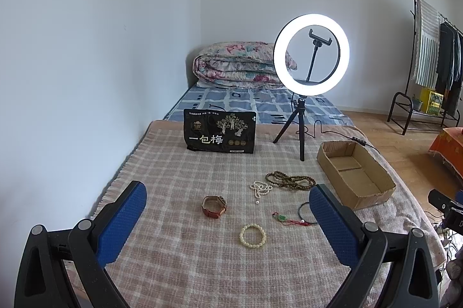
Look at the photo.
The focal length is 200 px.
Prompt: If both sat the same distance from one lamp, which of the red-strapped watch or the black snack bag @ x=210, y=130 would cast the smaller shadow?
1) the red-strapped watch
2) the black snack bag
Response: 1) the red-strapped watch

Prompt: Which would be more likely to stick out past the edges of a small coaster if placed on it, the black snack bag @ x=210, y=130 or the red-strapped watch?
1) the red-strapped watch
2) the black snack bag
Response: 2) the black snack bag

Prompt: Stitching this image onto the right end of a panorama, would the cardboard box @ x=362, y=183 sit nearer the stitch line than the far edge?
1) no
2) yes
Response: 1) no

